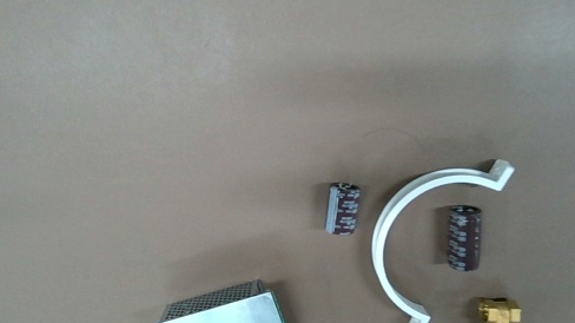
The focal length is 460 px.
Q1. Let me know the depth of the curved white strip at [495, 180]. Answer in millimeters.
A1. 436 millimeters

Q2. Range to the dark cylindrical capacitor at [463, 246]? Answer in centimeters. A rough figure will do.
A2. 45 centimeters

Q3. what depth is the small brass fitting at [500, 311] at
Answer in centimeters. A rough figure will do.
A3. 48 centimeters

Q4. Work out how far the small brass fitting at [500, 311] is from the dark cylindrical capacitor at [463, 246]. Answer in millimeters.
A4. 90 millimeters

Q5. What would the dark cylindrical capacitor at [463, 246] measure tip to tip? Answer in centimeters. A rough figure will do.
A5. 7 centimeters

